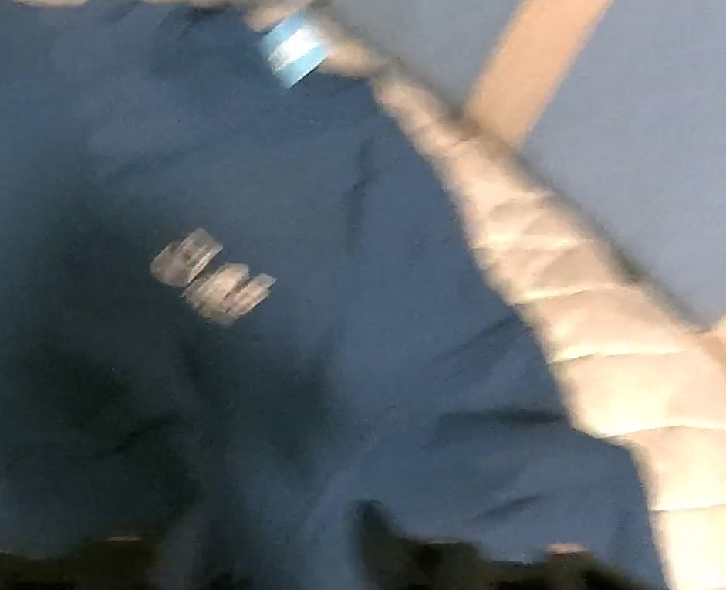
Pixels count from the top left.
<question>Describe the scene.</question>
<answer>A dark blue, wrinkled piece of fabric fills most of the blurry view, with a small pale mark or label on it and a light blue tag at its top edge. A cream-coloured, quilted-looking material runs along its right side. Beyond that is a blue-grey surface with a tan strip, and dark shapes show along the bottom edge.</answer>
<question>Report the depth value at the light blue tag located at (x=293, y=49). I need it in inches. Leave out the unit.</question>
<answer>14.0</answer>
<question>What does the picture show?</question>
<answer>It shows a blurry close-up of dark blue fabric lying against a cream, quilted-looking material.</answer>
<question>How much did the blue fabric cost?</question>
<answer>Can't tell from the photo.</answer>
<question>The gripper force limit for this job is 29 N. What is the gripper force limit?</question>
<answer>The gripper force limit is 29 N.</answer>
